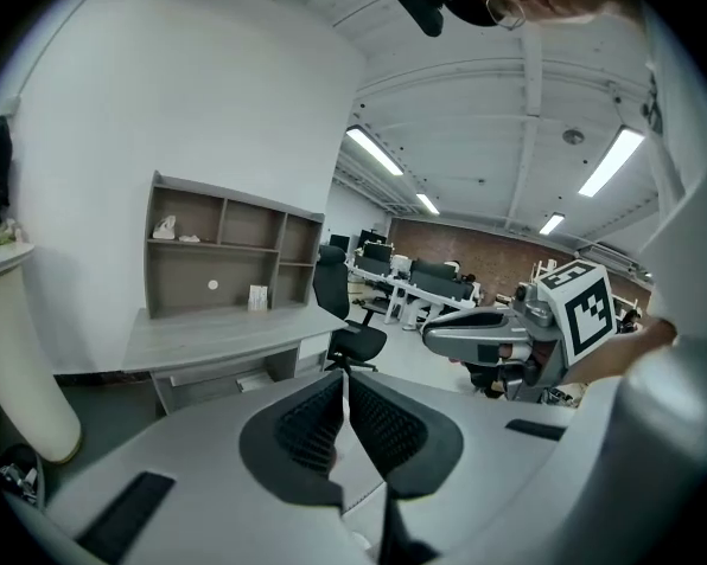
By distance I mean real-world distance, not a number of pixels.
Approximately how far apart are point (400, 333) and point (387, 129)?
3187 mm

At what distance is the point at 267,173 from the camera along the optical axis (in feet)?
2.755

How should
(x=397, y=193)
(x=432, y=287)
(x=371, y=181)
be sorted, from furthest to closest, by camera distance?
(x=397, y=193) > (x=371, y=181) > (x=432, y=287)

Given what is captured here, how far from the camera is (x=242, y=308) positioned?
2.943ft

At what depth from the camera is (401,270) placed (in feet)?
10.462

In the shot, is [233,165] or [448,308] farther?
[448,308]

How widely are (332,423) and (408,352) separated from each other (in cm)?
247.6

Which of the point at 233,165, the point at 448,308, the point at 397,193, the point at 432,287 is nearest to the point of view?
the point at 233,165

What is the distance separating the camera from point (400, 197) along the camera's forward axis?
4777 millimetres

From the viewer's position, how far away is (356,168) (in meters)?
3.423

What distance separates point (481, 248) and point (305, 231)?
5621 mm

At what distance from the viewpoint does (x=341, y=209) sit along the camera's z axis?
4.615 m

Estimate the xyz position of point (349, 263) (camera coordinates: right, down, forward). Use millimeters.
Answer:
(-90, -407, 3791)

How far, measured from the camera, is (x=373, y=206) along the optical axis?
5.331 meters

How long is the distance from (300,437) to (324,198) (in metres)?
1.316

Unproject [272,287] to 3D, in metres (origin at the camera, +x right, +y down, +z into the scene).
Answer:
(-0.464, 0.027, 0.968)

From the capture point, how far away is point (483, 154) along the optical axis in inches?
76.48

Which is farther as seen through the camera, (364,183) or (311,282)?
(364,183)

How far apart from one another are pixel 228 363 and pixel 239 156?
0.953 metres

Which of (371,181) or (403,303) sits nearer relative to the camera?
(403,303)

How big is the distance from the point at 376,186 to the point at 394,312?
3168 mm

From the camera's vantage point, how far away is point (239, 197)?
0.737 meters

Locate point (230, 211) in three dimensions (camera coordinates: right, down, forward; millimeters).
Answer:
(-623, -363, 769)
